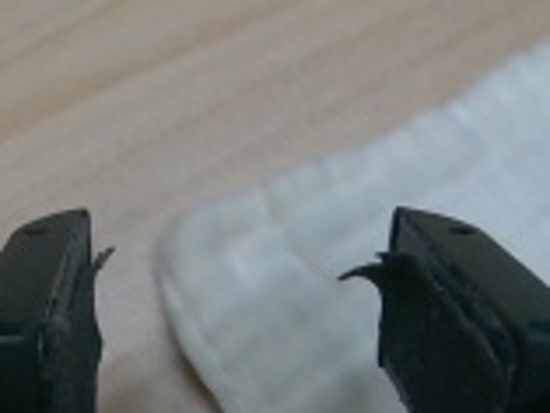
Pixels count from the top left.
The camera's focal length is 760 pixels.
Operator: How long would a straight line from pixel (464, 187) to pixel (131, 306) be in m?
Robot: roughly 0.062 metres
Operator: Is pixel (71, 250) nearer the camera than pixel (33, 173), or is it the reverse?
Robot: pixel (71, 250)
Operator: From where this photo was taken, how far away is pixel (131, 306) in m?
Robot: roughly 0.120 metres
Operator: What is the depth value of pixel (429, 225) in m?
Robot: roughly 0.101 metres
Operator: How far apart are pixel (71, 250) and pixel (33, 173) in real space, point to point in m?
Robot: roughly 0.047 metres
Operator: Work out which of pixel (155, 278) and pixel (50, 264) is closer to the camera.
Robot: pixel (50, 264)
